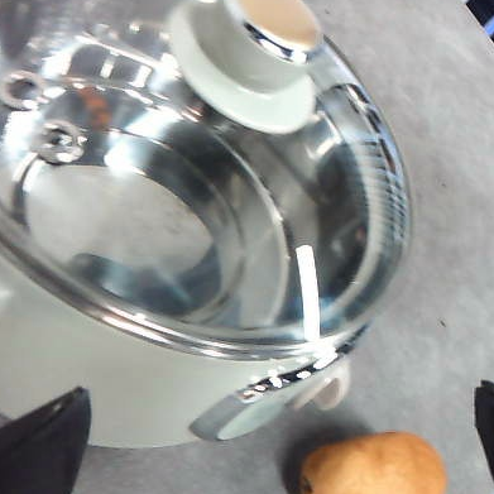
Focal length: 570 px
Question: what's the side-to-side gap from the fingers to the potato
Answer: 5 cm right

Question: Figure out the distance from the fingertips to the pot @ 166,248.
Answer: 26 cm

Question: How distant is the lid @ 205,233 from the gripper fingertips?
Answer: 27 cm

Question: Determine if the end effector, advanced 7 cm along its pointing direction, would still be short of the potato. True or false?
Answer: true

